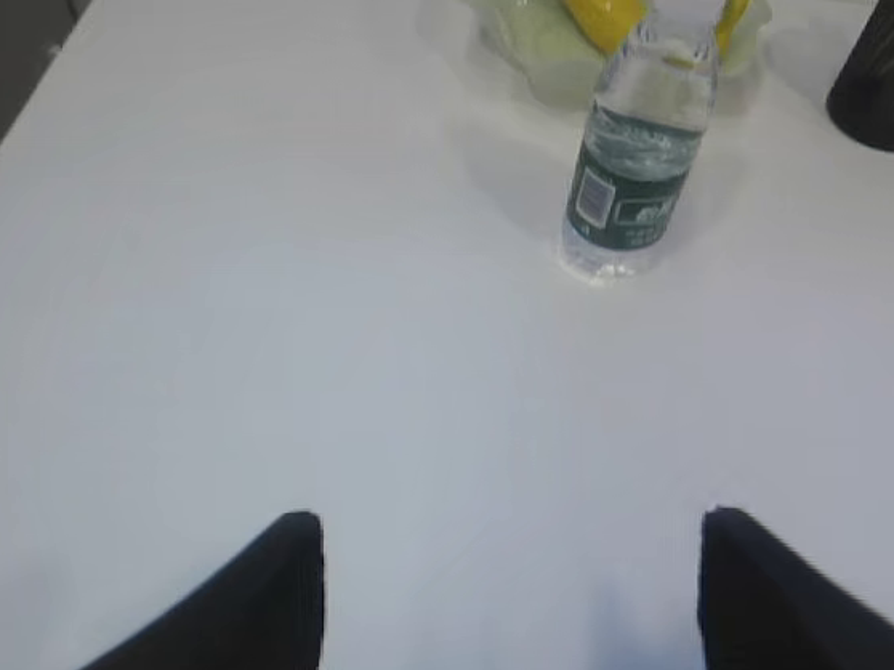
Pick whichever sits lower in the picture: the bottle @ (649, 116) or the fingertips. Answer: the fingertips
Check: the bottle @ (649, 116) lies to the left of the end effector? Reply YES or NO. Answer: NO
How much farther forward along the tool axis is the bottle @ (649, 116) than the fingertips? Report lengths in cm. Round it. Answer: 29cm
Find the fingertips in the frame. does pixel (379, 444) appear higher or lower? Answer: higher
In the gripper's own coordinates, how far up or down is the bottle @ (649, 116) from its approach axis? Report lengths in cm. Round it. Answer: up by 5cm
